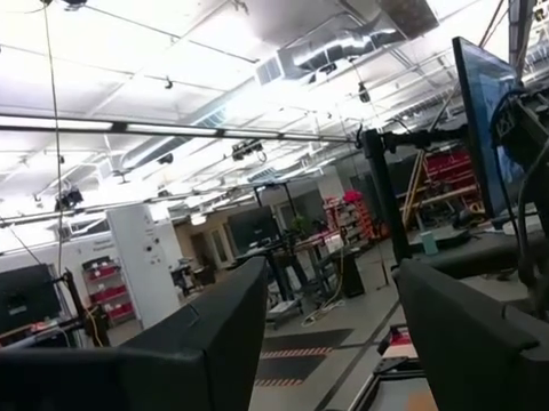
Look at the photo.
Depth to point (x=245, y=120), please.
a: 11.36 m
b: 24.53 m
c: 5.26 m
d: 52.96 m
c

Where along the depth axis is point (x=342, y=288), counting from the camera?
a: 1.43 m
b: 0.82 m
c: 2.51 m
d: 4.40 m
d

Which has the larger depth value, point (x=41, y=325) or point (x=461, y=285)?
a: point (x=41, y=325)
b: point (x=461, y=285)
a

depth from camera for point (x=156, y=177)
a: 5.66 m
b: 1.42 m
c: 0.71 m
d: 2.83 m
a

